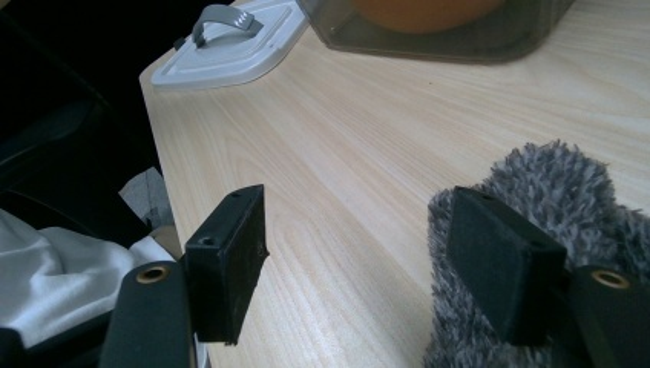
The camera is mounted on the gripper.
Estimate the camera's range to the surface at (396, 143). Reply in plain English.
The camera's distance to the surface at (396, 143) comes out to 20.7 cm.

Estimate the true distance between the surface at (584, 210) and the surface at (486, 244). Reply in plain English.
Measured point to point, the surface at (584, 210) and the surface at (486, 244) are 4.7 cm apart.

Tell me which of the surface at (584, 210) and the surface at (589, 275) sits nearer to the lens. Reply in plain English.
Of the surface at (584, 210) and the surface at (589, 275), the shallower in depth is the surface at (589, 275).

